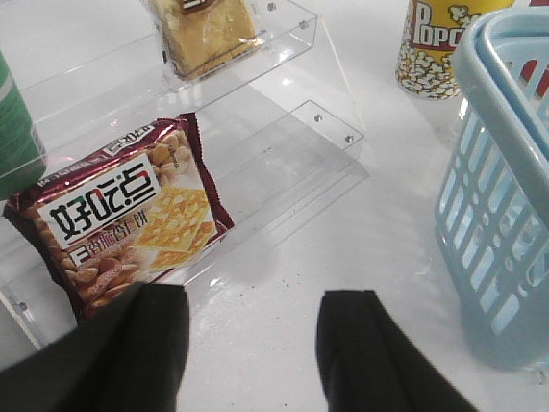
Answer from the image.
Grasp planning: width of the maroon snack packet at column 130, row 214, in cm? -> 13 cm
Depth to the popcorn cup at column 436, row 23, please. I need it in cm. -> 49 cm
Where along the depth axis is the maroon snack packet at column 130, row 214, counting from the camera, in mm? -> 338 mm
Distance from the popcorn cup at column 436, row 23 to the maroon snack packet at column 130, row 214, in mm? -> 370 mm
